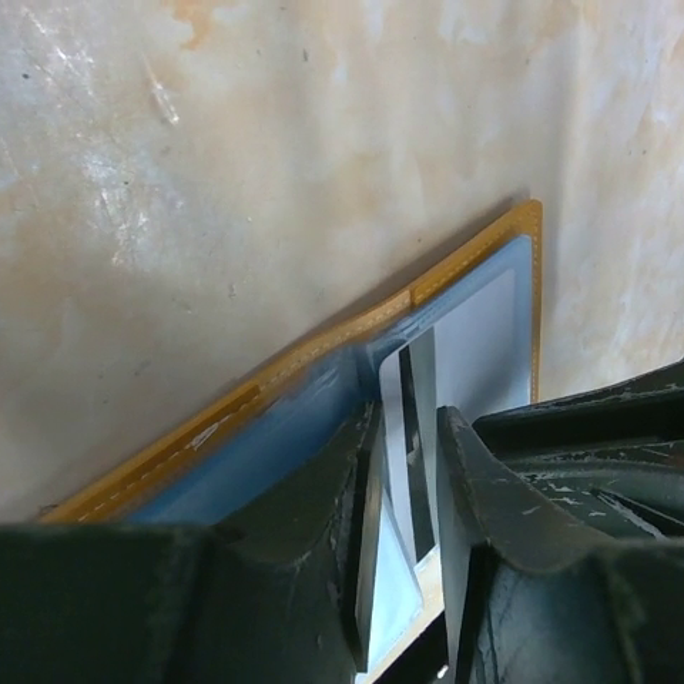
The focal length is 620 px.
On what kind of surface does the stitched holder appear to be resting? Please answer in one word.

Tabletop

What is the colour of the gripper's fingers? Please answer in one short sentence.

The gripper's fingers are black.

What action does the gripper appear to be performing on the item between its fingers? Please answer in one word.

Grasping

I need to know whether the silvery-grey credit card at pixel (476, 349) is less than 0.9 inches from the hand's fingertips. Reply YES or NO.

NO.

